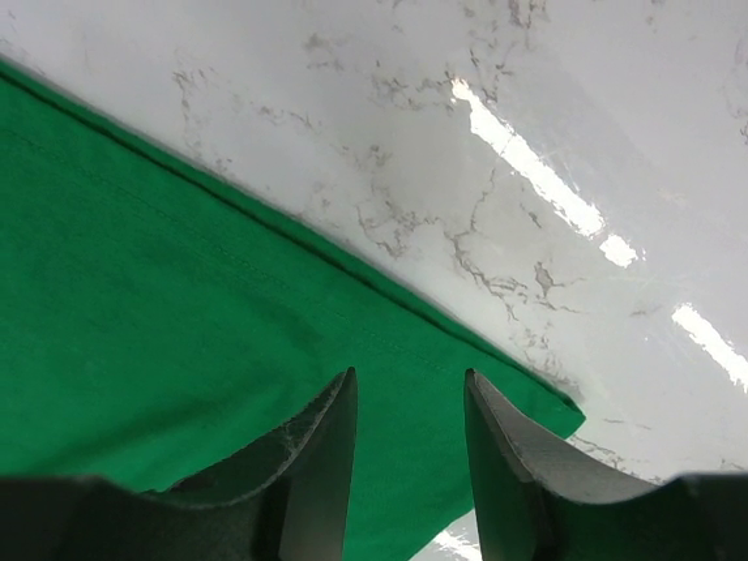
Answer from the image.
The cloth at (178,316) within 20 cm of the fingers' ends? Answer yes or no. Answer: Yes
